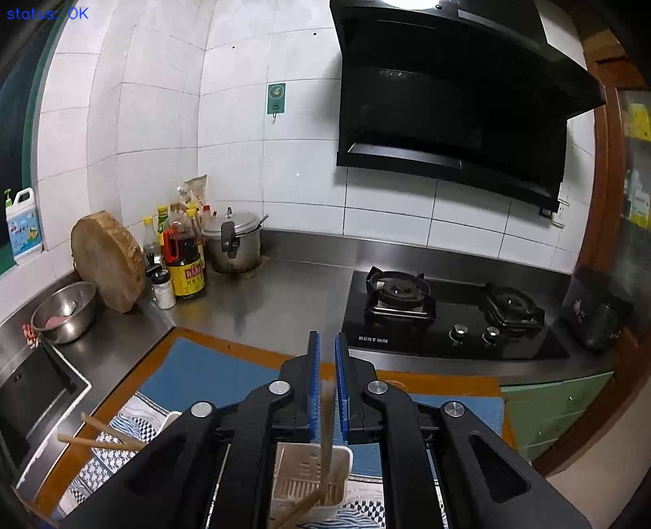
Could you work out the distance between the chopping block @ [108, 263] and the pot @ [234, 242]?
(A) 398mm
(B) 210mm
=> A
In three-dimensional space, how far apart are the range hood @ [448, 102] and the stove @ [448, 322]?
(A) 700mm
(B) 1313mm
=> A
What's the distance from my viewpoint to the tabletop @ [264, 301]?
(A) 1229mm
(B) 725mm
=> B
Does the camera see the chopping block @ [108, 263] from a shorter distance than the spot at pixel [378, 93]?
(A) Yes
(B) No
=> A
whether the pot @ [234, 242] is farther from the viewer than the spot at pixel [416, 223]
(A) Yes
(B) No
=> B
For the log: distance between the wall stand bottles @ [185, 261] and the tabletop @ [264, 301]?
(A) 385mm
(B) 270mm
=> B
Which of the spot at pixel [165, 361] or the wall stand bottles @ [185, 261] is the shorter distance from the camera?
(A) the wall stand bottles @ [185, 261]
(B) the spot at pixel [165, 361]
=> B
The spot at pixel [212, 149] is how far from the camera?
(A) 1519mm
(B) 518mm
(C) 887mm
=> C
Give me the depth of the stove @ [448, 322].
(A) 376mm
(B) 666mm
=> B
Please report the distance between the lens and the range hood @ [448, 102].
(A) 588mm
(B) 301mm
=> A
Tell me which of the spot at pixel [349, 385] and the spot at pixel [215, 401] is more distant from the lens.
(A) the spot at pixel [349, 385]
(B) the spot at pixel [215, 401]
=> B
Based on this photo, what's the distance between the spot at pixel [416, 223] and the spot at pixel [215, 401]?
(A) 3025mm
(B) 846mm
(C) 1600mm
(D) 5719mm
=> B
